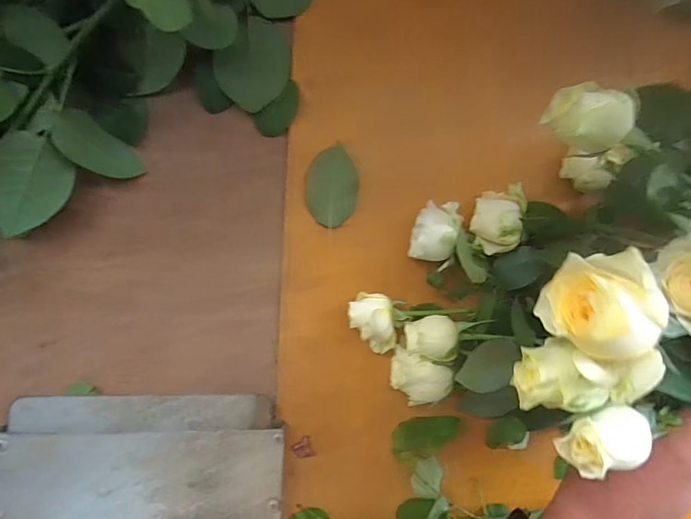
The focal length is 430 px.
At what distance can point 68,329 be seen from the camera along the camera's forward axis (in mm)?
360

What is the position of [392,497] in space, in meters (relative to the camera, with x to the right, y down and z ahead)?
(0.043, 0.217, 0.390)

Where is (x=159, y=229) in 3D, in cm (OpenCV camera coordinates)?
(-15.5, -2.5, 36.1)

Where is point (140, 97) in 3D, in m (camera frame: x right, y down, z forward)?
(-0.169, -0.133, 0.359)

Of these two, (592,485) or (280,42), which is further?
(280,42)

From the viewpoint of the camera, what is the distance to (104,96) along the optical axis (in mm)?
350

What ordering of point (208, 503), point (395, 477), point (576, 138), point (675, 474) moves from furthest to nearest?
point (395, 477)
point (208, 503)
point (576, 138)
point (675, 474)

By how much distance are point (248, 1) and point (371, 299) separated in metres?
0.27

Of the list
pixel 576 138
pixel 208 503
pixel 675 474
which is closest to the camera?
pixel 675 474

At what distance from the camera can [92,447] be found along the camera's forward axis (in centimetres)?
33.7

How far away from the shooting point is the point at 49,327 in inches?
14.11

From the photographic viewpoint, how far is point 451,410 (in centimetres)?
39.9

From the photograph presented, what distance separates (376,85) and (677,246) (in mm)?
263

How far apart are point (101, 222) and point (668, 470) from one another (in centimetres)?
41.7

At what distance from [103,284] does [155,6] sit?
0.22 m

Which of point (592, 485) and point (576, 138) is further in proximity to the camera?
point (576, 138)

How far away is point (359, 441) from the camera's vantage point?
39.0cm

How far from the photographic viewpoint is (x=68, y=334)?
1.185ft

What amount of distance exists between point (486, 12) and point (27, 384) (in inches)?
20.26

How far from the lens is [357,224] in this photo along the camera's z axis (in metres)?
0.38

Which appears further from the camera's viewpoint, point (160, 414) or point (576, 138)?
point (160, 414)

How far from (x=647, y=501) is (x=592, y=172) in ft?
0.83

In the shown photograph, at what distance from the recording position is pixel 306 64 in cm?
37.4
